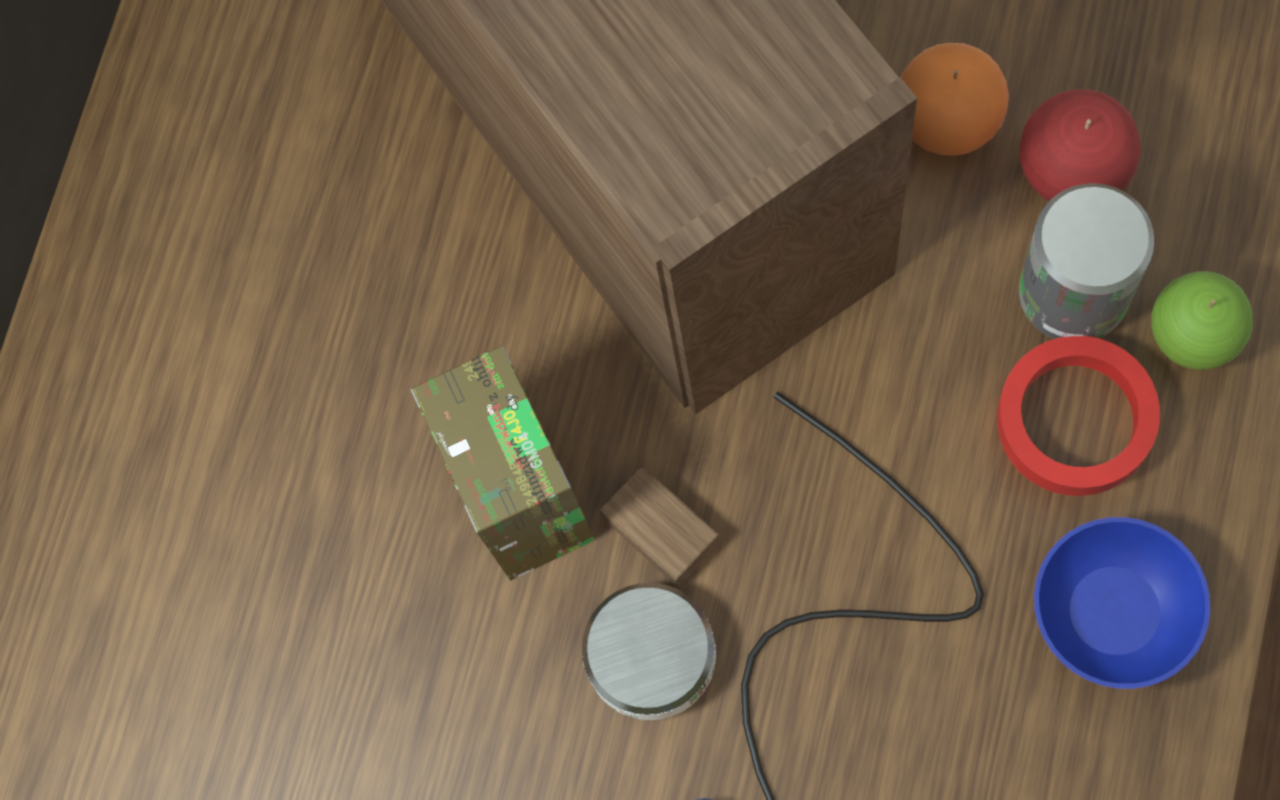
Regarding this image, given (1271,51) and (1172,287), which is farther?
(1271,51)

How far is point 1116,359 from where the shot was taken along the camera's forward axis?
1.39m

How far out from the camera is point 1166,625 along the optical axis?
1358 mm

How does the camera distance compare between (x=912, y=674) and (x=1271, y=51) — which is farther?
(x=1271, y=51)

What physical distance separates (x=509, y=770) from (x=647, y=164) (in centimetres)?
43.3

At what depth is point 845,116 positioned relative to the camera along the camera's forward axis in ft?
3.81

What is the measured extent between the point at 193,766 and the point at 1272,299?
0.78m

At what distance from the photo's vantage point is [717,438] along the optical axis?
4.662 feet

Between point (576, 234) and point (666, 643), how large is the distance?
26.9cm

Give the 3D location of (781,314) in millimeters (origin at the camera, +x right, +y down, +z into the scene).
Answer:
(90, -55, 1352)

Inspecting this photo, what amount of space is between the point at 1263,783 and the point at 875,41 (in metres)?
1.10

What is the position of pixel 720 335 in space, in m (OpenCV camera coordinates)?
(0.050, -0.040, 1.307)

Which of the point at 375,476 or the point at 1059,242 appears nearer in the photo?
the point at 1059,242

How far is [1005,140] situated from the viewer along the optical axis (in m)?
1.46

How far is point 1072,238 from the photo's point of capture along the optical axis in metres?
1.32

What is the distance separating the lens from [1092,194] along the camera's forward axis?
133.2 cm

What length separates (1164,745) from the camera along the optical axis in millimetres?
1344
